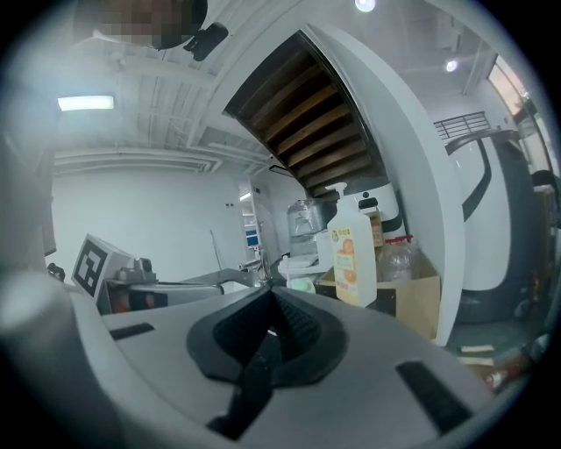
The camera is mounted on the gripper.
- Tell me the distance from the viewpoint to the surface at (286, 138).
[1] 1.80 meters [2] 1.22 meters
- 1
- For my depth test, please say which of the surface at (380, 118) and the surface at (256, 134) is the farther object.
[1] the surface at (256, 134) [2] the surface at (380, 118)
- 1
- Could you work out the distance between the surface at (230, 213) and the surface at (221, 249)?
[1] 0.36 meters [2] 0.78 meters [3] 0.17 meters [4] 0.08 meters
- 2
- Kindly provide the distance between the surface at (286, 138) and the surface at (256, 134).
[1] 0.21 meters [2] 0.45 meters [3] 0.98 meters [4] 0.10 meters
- 2
